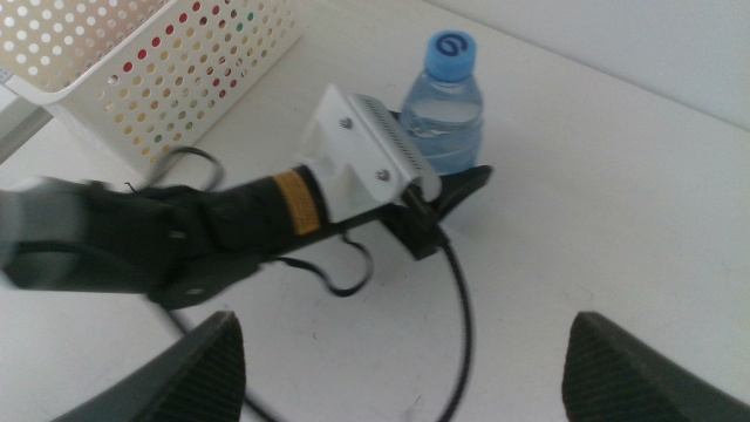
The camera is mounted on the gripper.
| the bottle at (441, 113) physical width | 5.2 centimetres. |
| the bottle at (441, 113) range from camera | 35.2 centimetres. |
